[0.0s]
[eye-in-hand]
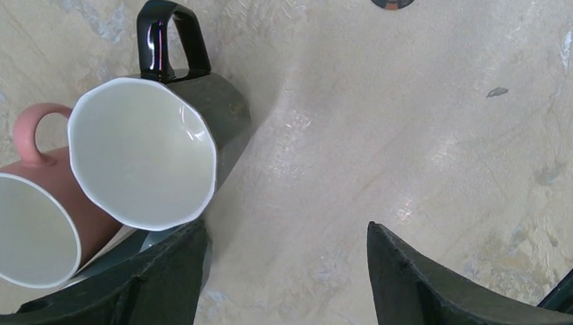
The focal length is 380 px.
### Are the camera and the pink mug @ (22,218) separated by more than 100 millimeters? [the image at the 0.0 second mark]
Yes

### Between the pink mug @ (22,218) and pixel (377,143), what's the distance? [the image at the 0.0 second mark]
256 millimeters

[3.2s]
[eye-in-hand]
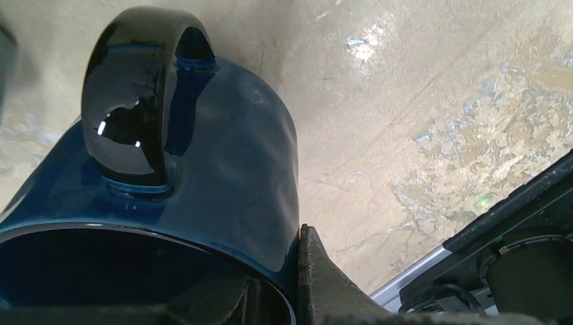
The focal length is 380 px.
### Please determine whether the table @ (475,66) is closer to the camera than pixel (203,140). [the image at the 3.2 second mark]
No

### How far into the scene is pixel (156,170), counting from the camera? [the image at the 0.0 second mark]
206 millimeters

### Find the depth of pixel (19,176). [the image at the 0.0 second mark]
229 millimeters

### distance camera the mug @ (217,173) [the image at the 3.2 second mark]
109 millimeters

